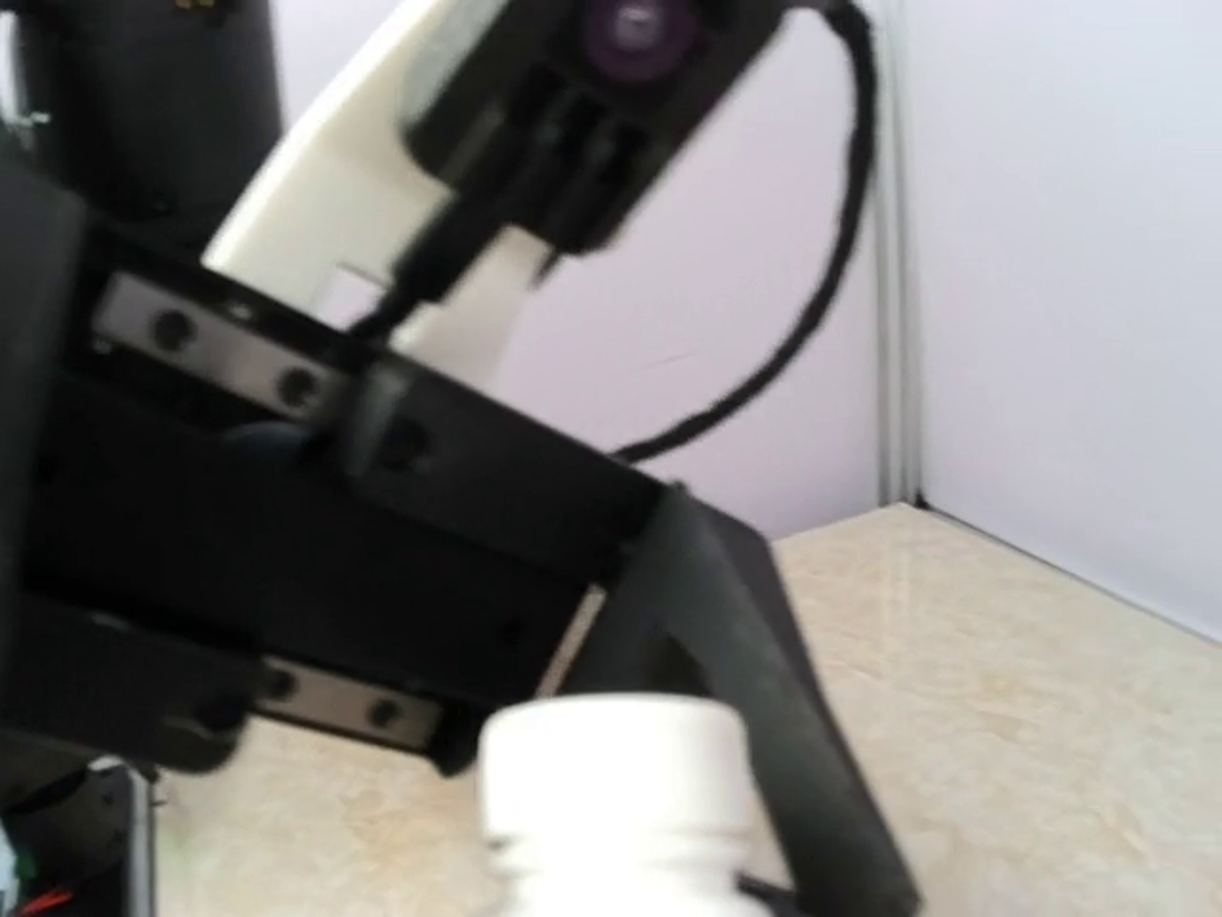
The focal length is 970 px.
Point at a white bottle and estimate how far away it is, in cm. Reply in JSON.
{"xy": [617, 793], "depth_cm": 7.7}
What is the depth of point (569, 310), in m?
0.806
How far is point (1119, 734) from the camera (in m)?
0.551
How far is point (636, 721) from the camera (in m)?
0.080
